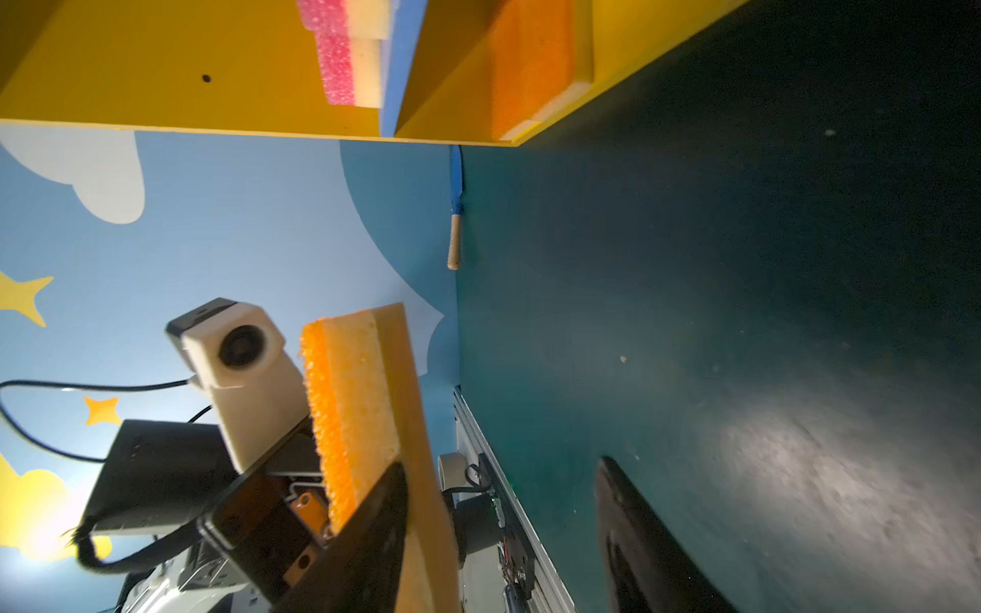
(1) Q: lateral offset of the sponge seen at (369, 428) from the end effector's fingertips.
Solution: left 0.032 metres
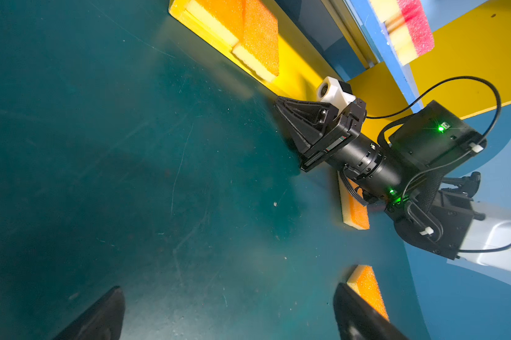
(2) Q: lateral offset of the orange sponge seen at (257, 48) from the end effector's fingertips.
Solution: right 0.039 metres
